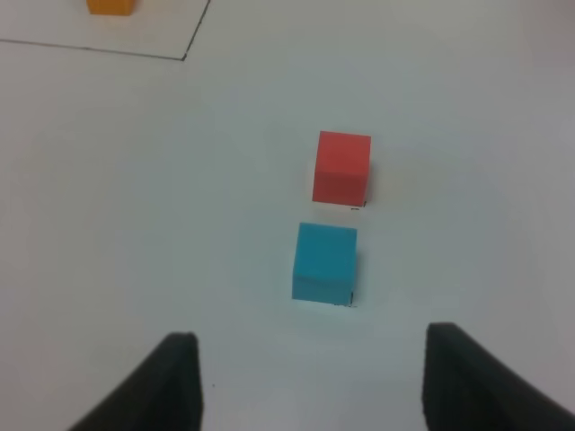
- Quick one: is the light blue cube at column 323, row 260 leftward of the tool tip? Write 1 for yes and 0 for no.
- 0
- How far apart sideways are the gripper tips and the red cube at column 341, row 165, and in what direction?
- 2 inches right
- In the direction the fingers point, how far is the light blue cube at column 323, row 260 ahead of the jaws?
- around 9 inches
- In the direction the gripper is pointing, how far off is the red cube at column 341, row 165?
- around 12 inches
